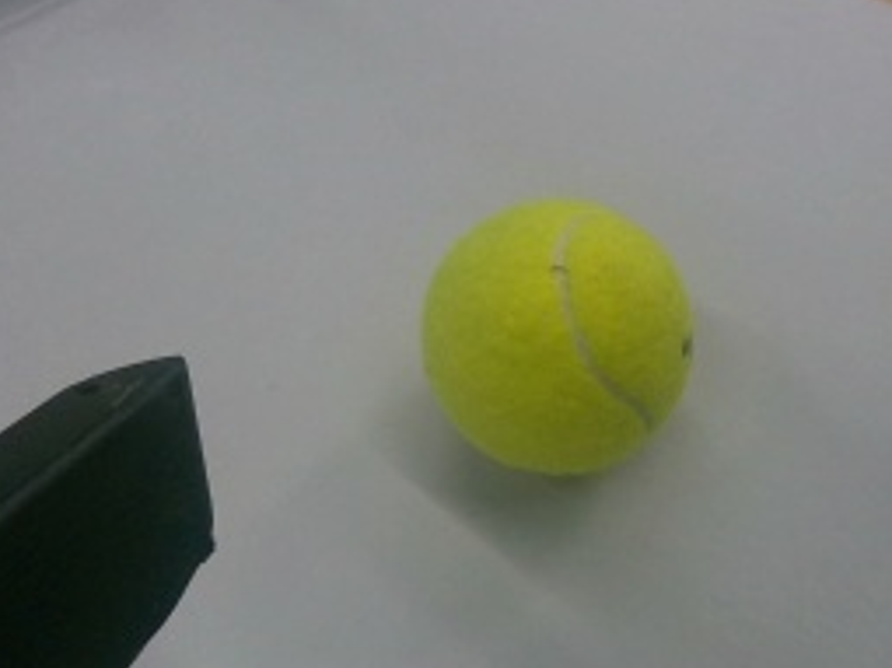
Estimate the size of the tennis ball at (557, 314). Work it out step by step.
Physical size ~ 6.1 cm
Endpoints: (557, 201), (557, 473)
Size in pixels = 473 - 201 = 272 px
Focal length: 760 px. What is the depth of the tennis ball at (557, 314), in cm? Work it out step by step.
Depth = focal length * physical size / size in pixels = 760 * 6.1 / 272 = 17.0 cm
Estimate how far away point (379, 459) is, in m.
0.206
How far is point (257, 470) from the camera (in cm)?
20.5
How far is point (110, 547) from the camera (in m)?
0.070
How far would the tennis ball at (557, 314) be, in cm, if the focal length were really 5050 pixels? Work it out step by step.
Depth = focal length * physical size / size in pixels = 5050 * 6.1 / 272 = 113.3 cm
